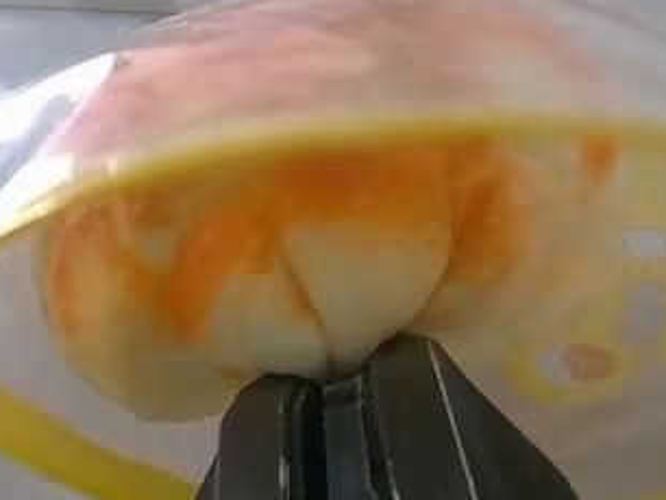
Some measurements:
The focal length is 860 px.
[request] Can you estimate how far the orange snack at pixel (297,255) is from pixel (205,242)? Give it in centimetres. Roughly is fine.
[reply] 1 cm
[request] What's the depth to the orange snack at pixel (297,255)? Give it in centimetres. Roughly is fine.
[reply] 8 cm
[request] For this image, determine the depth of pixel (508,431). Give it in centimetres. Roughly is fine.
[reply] 7 cm
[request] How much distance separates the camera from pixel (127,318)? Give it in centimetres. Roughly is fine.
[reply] 9 cm
